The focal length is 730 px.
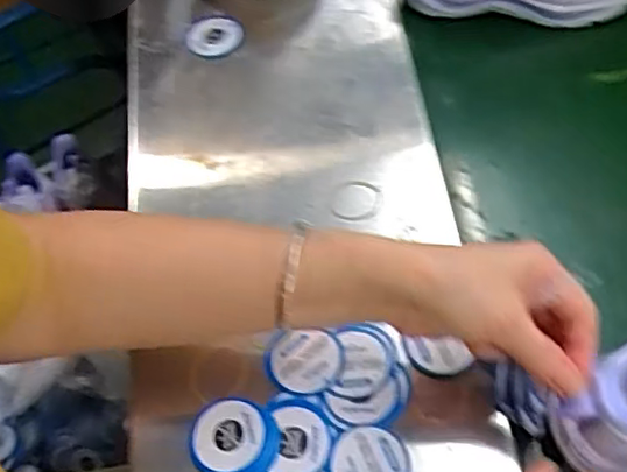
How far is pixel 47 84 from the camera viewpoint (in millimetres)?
1096

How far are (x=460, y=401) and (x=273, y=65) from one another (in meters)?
0.30

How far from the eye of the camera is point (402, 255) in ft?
1.26

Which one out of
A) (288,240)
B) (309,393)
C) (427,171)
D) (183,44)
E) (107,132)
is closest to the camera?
(288,240)

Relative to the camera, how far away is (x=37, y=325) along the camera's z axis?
41.2cm

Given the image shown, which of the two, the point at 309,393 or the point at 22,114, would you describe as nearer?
the point at 309,393

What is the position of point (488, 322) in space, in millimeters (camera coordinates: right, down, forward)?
(90, 44, 373)

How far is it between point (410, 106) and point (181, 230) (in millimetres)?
242

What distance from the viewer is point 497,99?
609 millimetres

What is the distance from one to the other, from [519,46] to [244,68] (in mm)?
244

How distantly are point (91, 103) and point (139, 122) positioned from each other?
0.56 meters

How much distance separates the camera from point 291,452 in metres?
0.44

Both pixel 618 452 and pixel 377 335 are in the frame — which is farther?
pixel 377 335

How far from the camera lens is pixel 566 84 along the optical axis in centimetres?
61.7

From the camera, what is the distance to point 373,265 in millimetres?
383

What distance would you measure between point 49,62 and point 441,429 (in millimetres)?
854

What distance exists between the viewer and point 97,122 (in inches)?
43.12

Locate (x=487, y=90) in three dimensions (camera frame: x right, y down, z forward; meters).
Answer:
(0.146, -0.122, 0.613)

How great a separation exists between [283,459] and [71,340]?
0.472ft

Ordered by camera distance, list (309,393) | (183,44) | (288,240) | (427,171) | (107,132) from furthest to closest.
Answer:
(107,132), (183,44), (427,171), (309,393), (288,240)

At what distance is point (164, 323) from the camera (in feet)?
1.37

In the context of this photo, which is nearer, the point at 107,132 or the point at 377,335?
the point at 377,335

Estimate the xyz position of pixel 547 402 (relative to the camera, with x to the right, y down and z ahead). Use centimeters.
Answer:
(14.6, 10.4, 45.7)
